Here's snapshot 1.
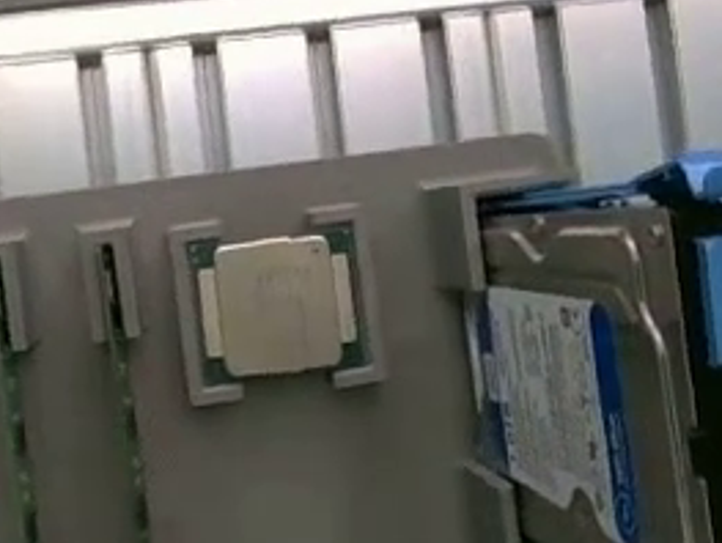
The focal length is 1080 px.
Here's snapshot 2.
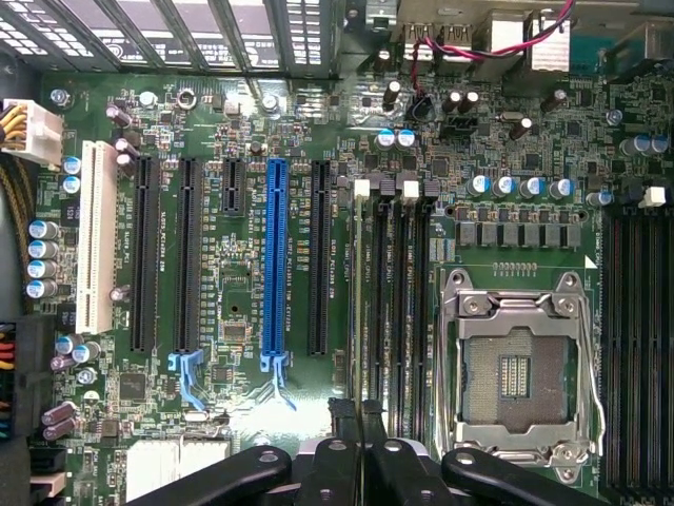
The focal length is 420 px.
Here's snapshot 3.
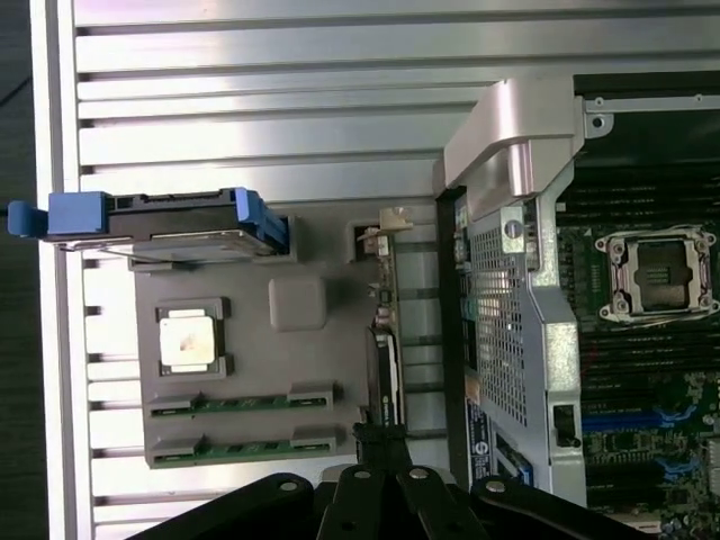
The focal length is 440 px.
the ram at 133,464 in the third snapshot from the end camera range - 14 inches
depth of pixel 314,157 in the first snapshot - 15 inches
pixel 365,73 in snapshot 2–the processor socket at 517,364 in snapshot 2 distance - 6 inches
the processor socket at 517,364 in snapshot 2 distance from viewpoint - 8 inches
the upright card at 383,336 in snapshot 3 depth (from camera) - 12 inches
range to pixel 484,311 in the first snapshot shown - 14 inches
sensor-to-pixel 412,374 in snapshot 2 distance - 8 inches
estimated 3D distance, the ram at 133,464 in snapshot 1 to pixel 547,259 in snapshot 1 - 6 inches
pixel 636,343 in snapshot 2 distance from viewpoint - 8 inches
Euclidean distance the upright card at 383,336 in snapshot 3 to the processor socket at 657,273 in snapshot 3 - 9 inches
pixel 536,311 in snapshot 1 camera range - 12 inches
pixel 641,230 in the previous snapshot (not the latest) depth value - 8 inches
